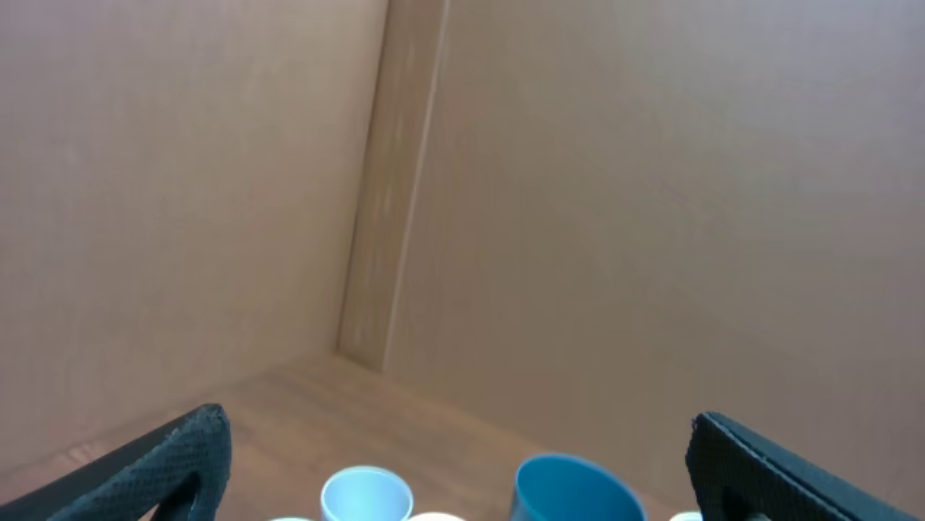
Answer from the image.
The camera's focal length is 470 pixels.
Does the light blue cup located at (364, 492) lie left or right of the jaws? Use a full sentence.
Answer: To center on the light blue cup located at (364, 492), the arm must translate left.
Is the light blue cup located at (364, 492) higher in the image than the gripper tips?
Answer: No.
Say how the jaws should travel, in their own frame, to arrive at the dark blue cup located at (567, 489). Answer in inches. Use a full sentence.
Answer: In the end effector's own frame, reaching the dark blue cup located at (567, 489) takes a move of 3.2 in right, 9.8 in down and 7.1 in forward.
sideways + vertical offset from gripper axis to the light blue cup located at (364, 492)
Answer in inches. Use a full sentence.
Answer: The alignment correction needed for the light blue cup located at (364, 492) in the gripper's own frame is 3.6 in left and 12.0 in down.
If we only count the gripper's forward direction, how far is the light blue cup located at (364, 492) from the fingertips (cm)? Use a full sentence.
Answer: Moving straight along its axis, the tool tip reaches the level of the light blue cup located at (364, 492) after 22.1 cm.
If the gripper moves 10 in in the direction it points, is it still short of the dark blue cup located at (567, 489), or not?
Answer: No.
